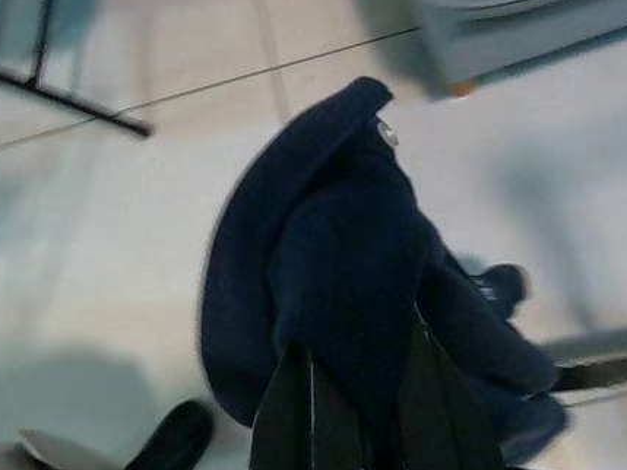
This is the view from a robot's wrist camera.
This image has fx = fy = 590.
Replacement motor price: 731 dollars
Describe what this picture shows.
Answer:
A gripper's dark jaws hold a bunched-up piece of navy cloth above a pale tiled floor, with a thin black metal frame and a grey object near the top edge.
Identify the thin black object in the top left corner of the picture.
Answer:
It looks like part of a thin black metal frame or stand.
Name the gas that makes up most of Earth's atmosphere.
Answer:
Nitrogen
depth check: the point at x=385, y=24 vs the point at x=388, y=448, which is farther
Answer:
the point at x=385, y=24
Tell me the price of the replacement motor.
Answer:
731 dollars
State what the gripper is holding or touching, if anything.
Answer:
The gripper is holding a piece of dark navy fabric.
